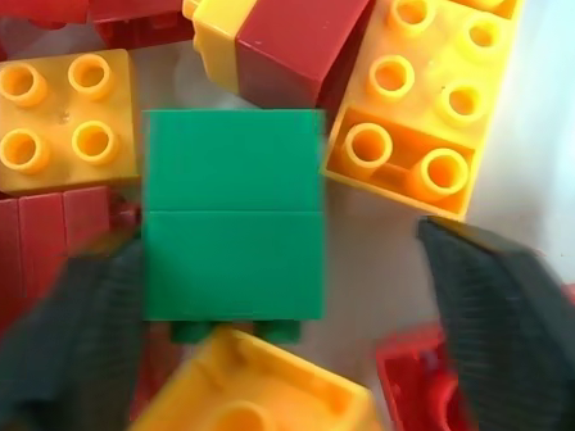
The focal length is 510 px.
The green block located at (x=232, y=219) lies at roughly 93 mm from the camera.
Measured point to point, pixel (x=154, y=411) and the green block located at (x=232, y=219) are 36 mm apart.
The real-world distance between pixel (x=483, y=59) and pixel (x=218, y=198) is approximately 62 mm.
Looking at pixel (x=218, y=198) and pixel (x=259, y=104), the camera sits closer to pixel (x=218, y=198).
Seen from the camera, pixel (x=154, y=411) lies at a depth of 87 mm.
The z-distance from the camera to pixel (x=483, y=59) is 105 mm.
